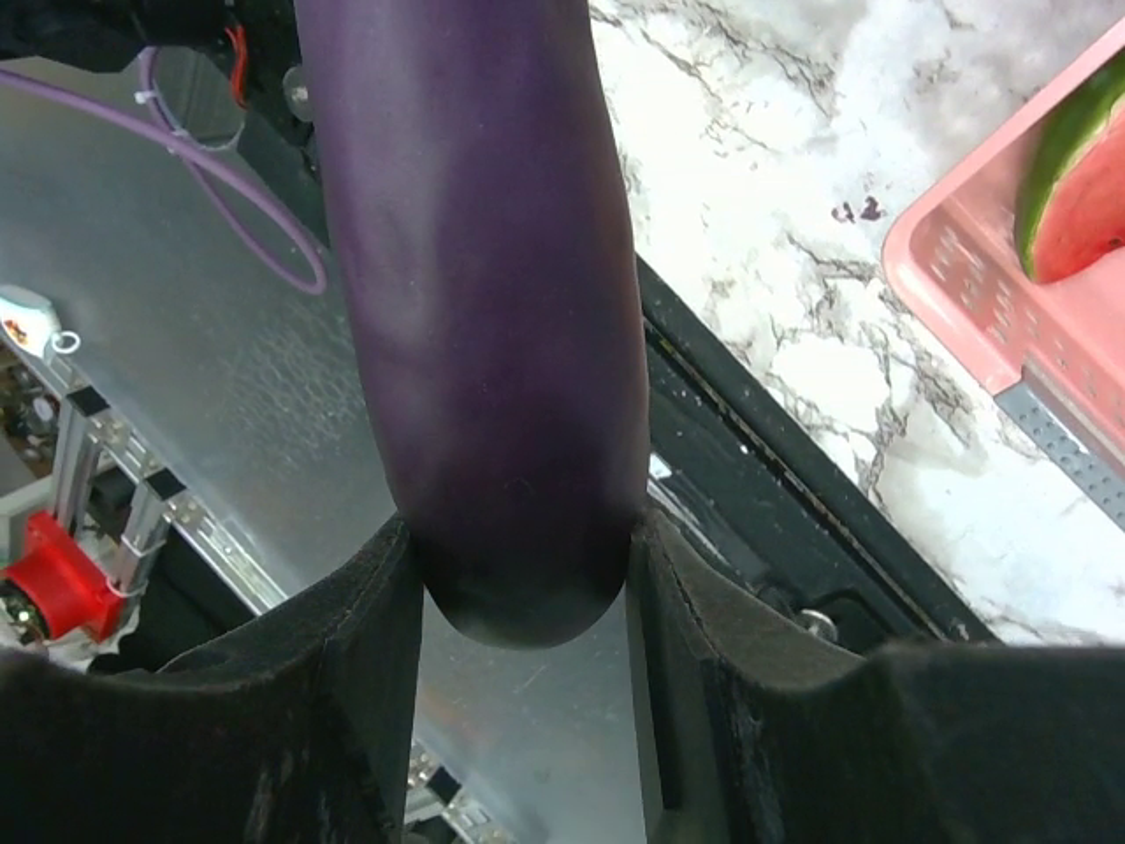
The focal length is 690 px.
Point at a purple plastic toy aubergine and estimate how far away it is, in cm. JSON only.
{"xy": [479, 211], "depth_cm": 9.4}
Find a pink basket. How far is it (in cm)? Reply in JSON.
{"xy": [1041, 343], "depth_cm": 24.9}
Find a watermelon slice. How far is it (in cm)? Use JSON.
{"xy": [1073, 192], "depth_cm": 23.0}
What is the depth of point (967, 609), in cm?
35.4
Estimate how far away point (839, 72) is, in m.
0.276
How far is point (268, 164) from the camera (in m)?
0.448
